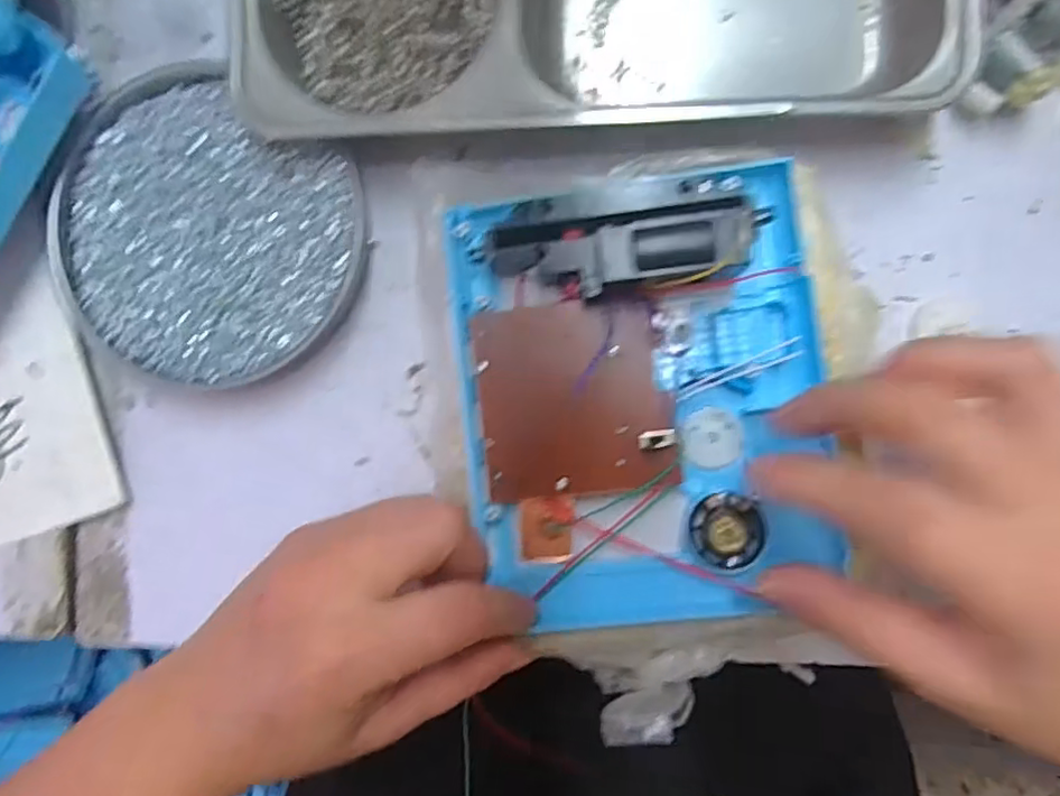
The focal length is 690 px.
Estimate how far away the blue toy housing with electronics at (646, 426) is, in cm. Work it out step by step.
Edges: (643, 175), (643, 626)
Physical span ~ 16.2 cm
Apparent span = 626 - 175 = 451 px
Distance from the camera = focal length * physical span / apparent span = 690 * 16.2 / 451 = 24.8 cm
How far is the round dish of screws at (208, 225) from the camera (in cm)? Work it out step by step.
Edges: (210, 60), (210, 389)
Physical span ~ 14.6 cm
Apparent span = 389 - 60 = 329 px
Distance from the camera = focal length * physical span / apparent span = 690 * 14.6 / 329 = 30.6 cm
